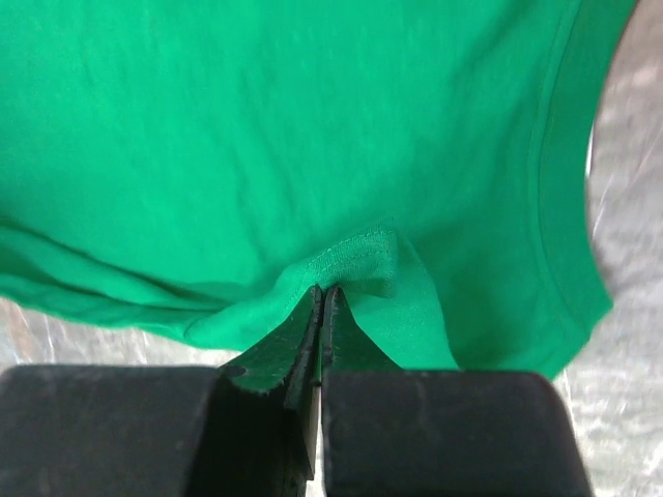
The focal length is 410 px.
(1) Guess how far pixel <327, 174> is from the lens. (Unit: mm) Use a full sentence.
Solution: Seen from the camera, pixel <327, 174> lies at a depth of 239 millimetres.
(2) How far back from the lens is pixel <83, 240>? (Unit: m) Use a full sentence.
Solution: In this image, the depth of pixel <83, 240> is roughly 0.341 metres.
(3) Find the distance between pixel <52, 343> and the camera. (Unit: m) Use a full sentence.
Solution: The camera sees pixel <52, 343> at a depth of 0.416 metres.
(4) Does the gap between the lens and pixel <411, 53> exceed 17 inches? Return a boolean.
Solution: False
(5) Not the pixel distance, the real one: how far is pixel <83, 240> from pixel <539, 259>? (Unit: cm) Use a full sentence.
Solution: The 3D distance between pixel <83, 240> and pixel <539, 259> comes to 34.7 centimetres.
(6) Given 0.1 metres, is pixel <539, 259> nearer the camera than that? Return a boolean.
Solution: False
